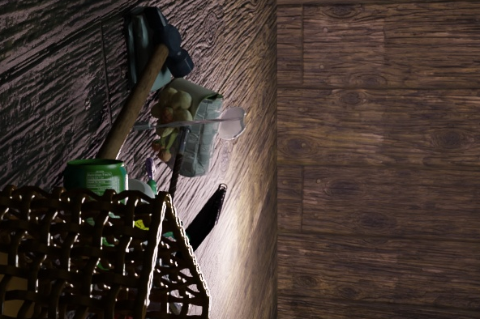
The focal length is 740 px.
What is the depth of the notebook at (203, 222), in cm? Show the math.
Opposite edges: (227, 190), (188, 241)
Real size across the view ≈ 12.1 cm
Size in pixels = sqrt((227 - 188)^2 + (241 - 190)^2) = 64 px
Distance = focal length * real size / size in pixels = 740 * 12.1 / 64 = 139.9 cm
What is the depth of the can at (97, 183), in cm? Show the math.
Opposite edges: (103, 159), (103, 247)
Real size across the view ≈ 11.4 cm
Size in pixels = 247 - 159 = 88 px
Distance = focal length * real size / size in pixels = 740 * 11.4 / 88 = 95.9 cm
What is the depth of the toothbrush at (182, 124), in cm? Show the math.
Opposite edges: (135, 125), (243, 122)
Real size across the view ≈ 17.3 cm
Size in pixels = sqrt((243 - 135)^2 + (125 - 122)^2) = 108 px
Distance = focal length * real size / size in pixels = 740 * 17.3 / 108 = 118.5 cm
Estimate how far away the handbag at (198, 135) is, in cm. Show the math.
Opposite edges: (187, 79), (187, 177)
Real size across the view ≈ 17.5 cm
Size in pixels = 177 - 79 = 98 px
Distance = focal length * real size / size in pixels = 740 * 17.5 / 98 = 132.1 cm
